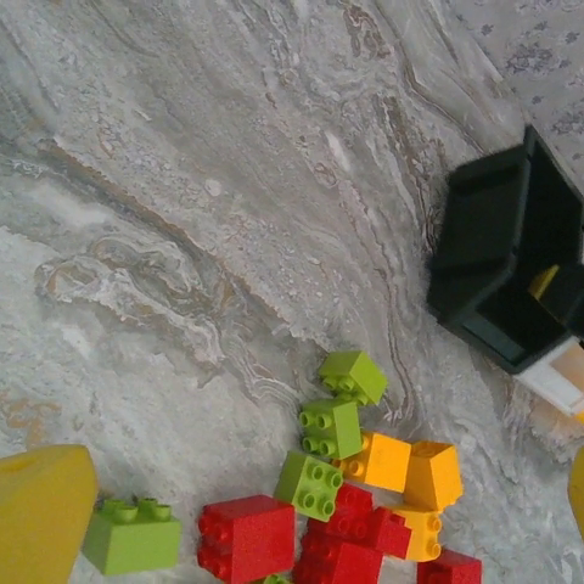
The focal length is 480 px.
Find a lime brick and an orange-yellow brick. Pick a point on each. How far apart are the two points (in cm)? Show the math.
Lime brick: at (327, 420), depth ≈ 28.6 cm
Orange-yellow brick: at (433, 483), depth ≈ 33.9 cm
Difference across the image ≈ 9.6 cm
Depth difference = 33.9 - 28.6 = 5.3 cm
Total distance = sqrt(difference across the image^2 + depth difference^2) = sqrt(9.6^2 + 5.3^2) = 11.0 cm
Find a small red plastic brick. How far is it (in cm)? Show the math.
Position in the image: (247, 544)
Edge pixels: (202, 539), (293, 539)
Size in pixels = 293 - 202 = 91 px
Real size ≈ 4.7 cm
Depth = focal length * real size / size in pixels = 480 * 4.7 / 91 = 24.8 cm
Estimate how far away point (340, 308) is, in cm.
33.9
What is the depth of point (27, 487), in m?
0.074
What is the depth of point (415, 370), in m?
0.383
